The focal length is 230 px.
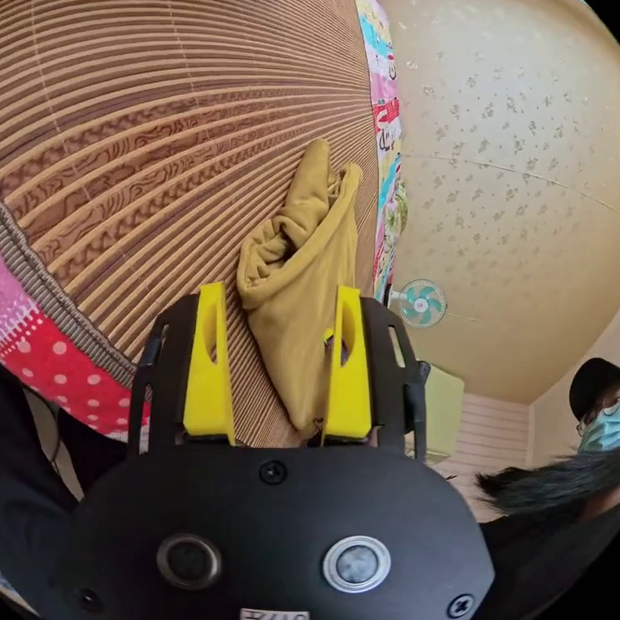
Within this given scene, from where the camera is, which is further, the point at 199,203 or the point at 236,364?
the point at 236,364

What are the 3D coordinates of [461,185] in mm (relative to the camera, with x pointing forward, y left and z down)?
(1357, -1125, -860)

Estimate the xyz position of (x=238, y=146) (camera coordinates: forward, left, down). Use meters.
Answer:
(0.194, 0.069, -0.165)

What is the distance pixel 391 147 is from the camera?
104.4cm

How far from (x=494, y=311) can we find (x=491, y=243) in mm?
784

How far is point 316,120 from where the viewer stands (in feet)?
1.073

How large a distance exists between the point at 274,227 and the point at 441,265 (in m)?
2.059

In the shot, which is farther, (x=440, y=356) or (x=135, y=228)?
(x=440, y=356)

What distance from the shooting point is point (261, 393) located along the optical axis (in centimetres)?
31.5

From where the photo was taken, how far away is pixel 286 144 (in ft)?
0.877

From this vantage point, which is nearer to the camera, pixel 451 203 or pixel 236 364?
pixel 236 364

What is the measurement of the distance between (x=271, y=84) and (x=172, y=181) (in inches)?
8.01

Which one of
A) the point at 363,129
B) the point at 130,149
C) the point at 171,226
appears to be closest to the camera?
the point at 130,149

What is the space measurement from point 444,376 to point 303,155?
132.69 inches

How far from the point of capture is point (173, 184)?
142 mm

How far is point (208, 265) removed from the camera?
194mm

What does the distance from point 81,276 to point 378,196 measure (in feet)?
3.332

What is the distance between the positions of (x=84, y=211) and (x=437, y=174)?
189.7 centimetres

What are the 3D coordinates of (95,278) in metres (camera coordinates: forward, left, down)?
(0.105, 0.132, -0.017)

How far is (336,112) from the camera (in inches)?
15.49

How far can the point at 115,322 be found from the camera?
0.405 feet

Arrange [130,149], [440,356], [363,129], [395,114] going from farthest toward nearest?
[440,356] > [395,114] > [363,129] > [130,149]

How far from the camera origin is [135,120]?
0.315 feet
